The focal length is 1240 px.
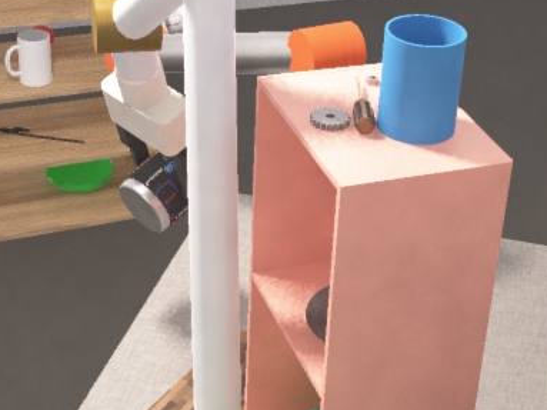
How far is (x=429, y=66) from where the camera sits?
46.21 inches

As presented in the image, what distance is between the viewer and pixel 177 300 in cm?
184.6

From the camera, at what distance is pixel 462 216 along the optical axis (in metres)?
1.209

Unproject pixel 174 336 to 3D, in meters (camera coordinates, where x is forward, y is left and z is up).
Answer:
(1.773, 0.137, -0.184)

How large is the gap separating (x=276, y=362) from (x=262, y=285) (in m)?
0.145

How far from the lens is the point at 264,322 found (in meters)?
1.503

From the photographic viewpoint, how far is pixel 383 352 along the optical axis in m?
1.266

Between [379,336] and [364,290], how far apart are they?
64 millimetres

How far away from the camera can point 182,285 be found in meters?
1.881

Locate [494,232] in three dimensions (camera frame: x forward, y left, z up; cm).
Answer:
(123.5, -22.2, -2.8)

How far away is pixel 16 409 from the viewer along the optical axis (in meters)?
2.557

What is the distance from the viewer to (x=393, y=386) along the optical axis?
129.6cm

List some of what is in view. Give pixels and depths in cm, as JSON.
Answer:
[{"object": "screwdriver", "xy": [363, 113], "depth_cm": 123.0}, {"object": "mug", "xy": [420, 79], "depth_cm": 118.1}]
